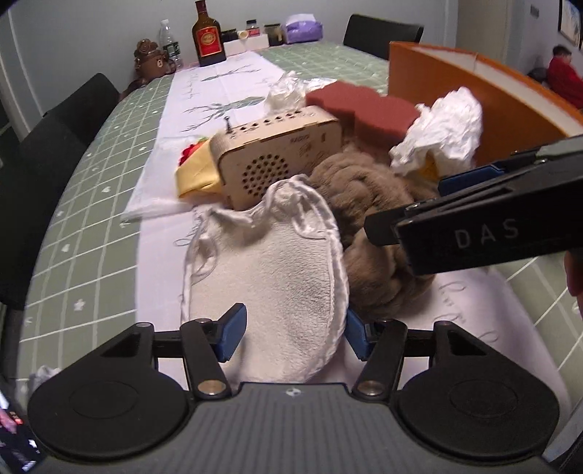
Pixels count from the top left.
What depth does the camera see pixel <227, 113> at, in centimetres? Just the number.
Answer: 42.6
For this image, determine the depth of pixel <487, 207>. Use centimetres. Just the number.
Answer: 6.0
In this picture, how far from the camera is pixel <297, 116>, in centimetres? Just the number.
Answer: 22.4
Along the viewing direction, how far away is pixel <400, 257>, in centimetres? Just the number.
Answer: 15.1
